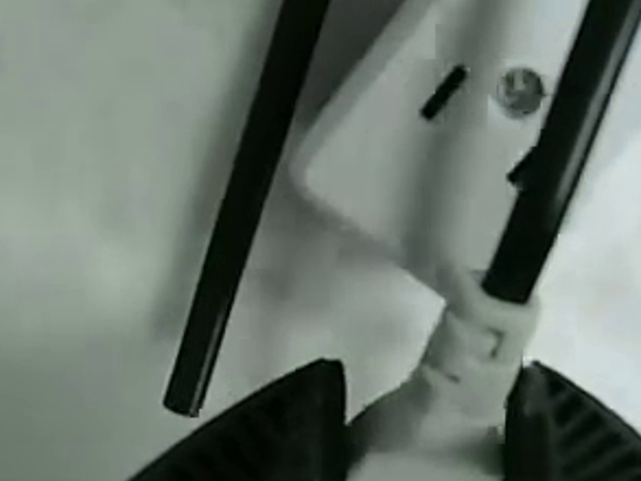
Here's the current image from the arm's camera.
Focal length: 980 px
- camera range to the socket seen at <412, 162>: 11 centimeters
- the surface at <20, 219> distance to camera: 14 centimeters
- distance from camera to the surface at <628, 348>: 13 centimeters
